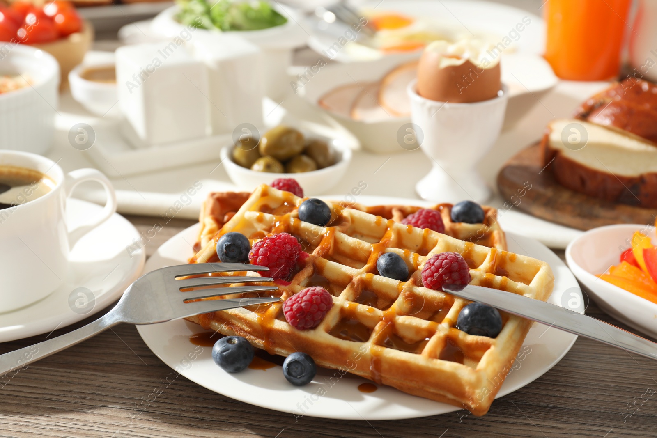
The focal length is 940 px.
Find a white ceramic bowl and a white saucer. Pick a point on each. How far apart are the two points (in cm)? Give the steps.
White ceramic bowl: pixel (262, 39), depth ≈ 82.8 cm
White saucer: pixel (347, 390), depth ≈ 49.6 cm
Gap across the image ≈ 25.9 cm
Depth gap = 82.8 − 49.6 = 33.2 cm
Distance = √(gap across the image² + depth gap²) = √(25.9² + 33.2²) = 42.1 cm
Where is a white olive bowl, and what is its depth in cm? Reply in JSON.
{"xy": [304, 178], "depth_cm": 67.7}
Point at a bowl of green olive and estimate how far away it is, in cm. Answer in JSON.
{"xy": [287, 159], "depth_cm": 70.4}
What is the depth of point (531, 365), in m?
0.507
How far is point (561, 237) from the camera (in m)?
0.644
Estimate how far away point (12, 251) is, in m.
0.541
